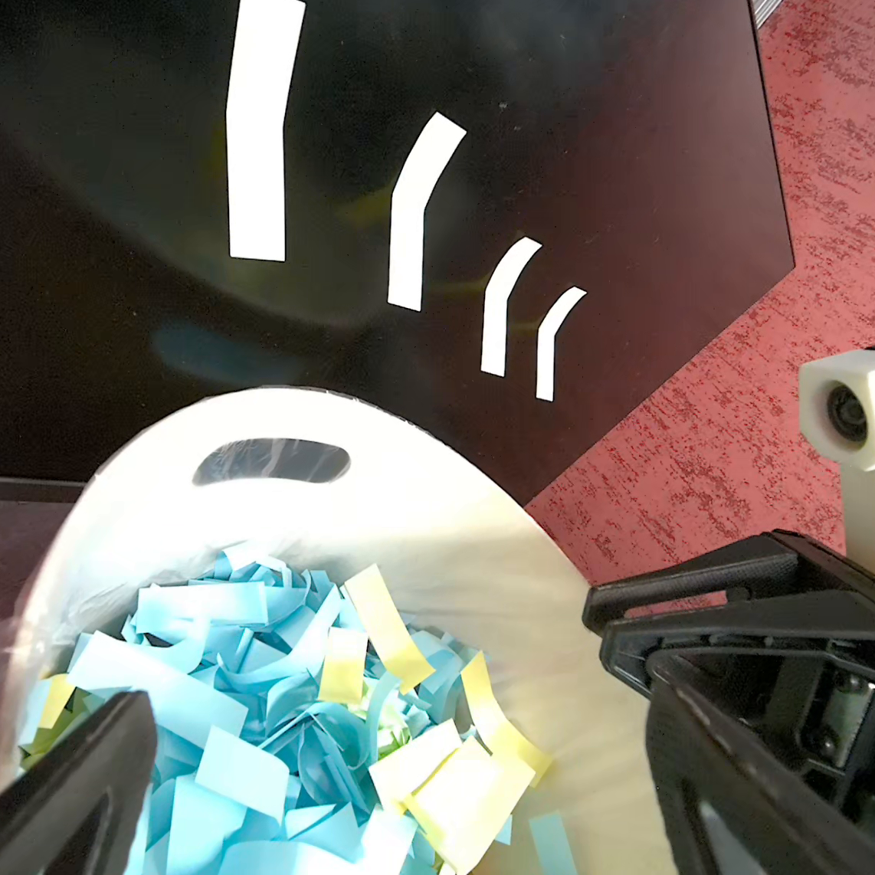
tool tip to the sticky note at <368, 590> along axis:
14.4 cm.
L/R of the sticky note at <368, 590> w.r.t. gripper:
Left.
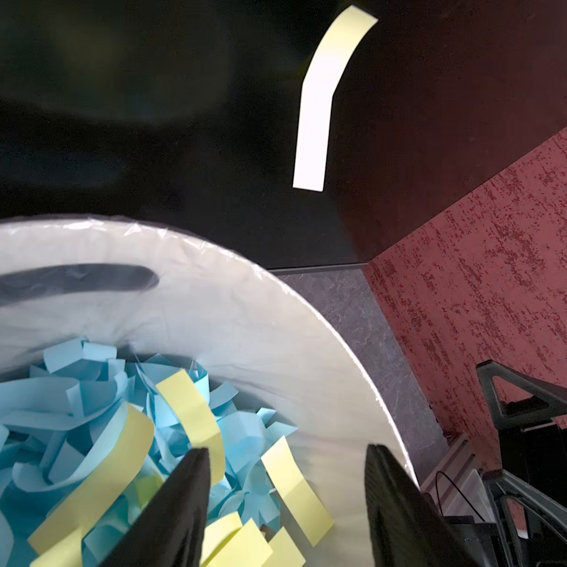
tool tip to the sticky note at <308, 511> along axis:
6.0 cm.
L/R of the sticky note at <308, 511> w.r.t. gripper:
Right.
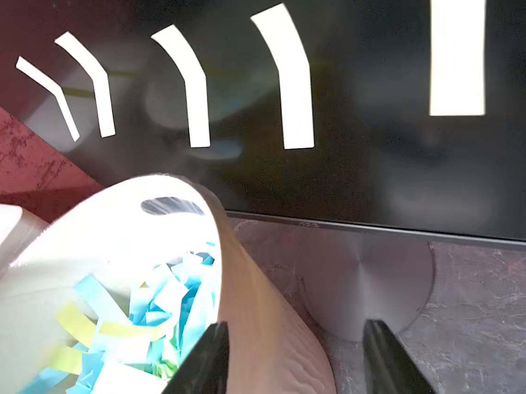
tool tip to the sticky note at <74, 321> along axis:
16.2 cm.
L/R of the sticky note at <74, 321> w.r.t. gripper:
Left.
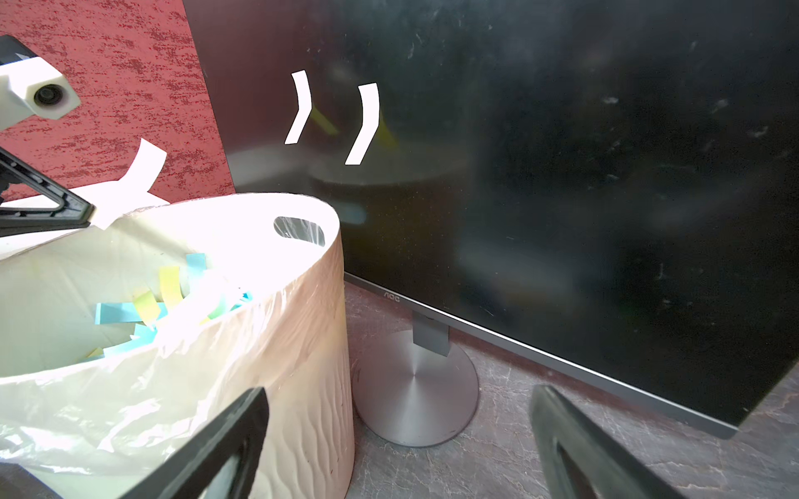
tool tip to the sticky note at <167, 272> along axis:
21.8 cm.
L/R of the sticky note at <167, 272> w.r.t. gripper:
Left.
